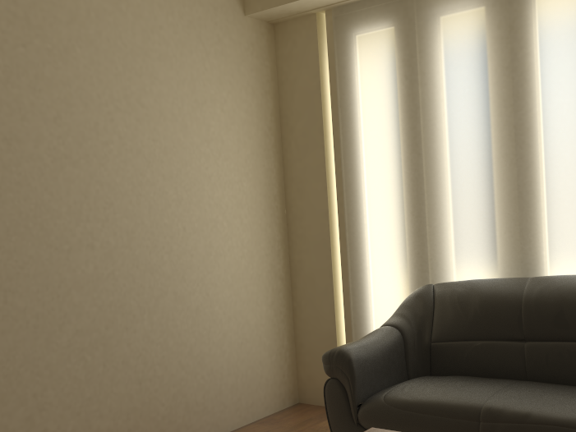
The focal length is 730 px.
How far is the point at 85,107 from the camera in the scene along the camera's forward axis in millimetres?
3700

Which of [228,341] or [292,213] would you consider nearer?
[228,341]

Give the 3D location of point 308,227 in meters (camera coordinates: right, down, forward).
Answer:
(0.14, 0.08, 4.88)

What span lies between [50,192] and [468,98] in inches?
91.4

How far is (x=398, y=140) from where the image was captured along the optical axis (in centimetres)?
443

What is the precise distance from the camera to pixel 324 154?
4783 millimetres

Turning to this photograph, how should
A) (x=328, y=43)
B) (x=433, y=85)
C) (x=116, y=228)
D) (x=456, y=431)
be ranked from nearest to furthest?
(x=456, y=431), (x=116, y=228), (x=433, y=85), (x=328, y=43)

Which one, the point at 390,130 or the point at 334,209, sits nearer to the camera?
the point at 390,130

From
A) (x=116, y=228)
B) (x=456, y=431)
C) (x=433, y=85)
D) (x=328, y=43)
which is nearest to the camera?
(x=456, y=431)

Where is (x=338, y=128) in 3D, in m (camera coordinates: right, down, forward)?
(0.32, -0.56, 4.71)

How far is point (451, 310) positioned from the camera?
12.7ft

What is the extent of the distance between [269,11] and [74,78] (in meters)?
1.53

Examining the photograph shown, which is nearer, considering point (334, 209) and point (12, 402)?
point (12, 402)

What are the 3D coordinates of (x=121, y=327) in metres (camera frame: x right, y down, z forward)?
(-0.88, 0.59, 3.80)

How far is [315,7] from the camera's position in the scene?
15.3 ft

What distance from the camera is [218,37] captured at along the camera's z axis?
4.53 metres

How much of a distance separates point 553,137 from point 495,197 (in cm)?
44

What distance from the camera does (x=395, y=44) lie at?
4417 millimetres

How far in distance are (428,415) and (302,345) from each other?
1803 millimetres

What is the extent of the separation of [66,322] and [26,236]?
1.56 ft

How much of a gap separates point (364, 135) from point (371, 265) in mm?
811

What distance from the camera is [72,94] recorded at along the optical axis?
364cm

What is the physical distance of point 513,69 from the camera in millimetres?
3997
